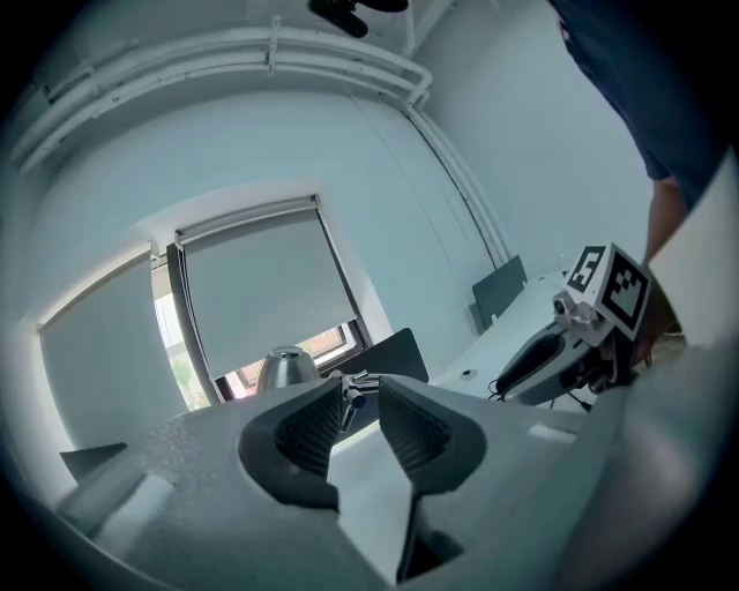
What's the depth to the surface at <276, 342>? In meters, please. 0.685
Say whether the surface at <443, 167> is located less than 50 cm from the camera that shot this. no
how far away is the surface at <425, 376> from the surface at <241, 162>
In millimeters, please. 1208
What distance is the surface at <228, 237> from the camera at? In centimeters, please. 67.0
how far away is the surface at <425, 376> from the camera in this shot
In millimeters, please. 609
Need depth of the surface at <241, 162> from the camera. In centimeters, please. 57.1
